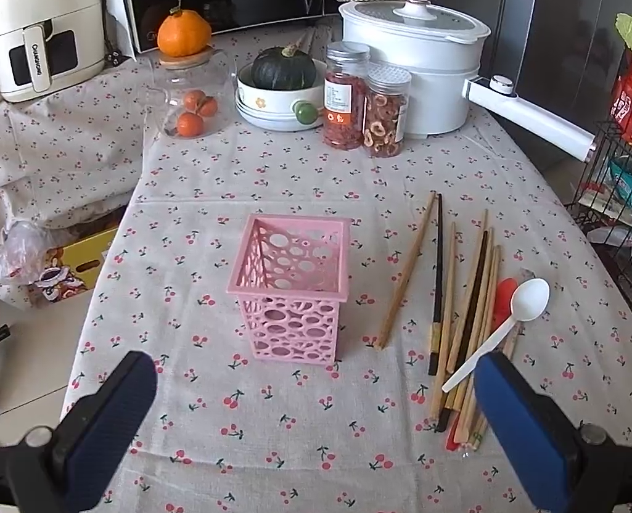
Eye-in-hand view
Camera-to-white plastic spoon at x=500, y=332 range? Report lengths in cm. Close to 30.4 centimeters.
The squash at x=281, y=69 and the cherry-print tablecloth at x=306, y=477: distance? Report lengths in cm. About 50.8 centimeters apart.
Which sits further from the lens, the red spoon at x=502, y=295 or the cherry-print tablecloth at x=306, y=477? That would be the red spoon.
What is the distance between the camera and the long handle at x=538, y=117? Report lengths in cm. 42.6 centimeters from the camera.
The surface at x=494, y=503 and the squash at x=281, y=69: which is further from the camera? The squash at x=281, y=69, by depth.
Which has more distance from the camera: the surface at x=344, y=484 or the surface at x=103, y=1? The surface at x=103, y=1 is the more distant one.
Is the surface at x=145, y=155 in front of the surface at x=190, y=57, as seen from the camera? no
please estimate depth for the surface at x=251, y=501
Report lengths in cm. It's roughly 22.7 centimeters from the lens.
